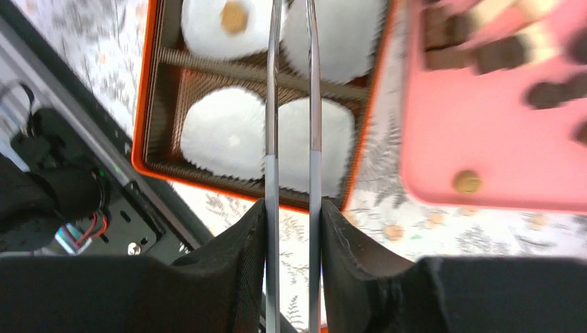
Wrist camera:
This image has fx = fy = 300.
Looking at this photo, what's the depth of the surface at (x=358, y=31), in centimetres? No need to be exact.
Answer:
The z-distance from the camera to the surface at (x=358, y=31) is 27 cm.
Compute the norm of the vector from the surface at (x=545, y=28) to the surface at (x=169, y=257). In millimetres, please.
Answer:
A straight line from the surface at (x=545, y=28) to the surface at (x=169, y=257) would be 433 mm long.
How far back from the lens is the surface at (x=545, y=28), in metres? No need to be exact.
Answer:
The range from the camera to the surface at (x=545, y=28) is 0.26 m.
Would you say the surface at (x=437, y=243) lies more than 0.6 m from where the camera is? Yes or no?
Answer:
no
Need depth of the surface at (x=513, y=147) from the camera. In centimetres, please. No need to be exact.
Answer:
The surface at (x=513, y=147) appears at a camera distance of 28 cm.
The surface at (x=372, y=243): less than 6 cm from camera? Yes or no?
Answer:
no
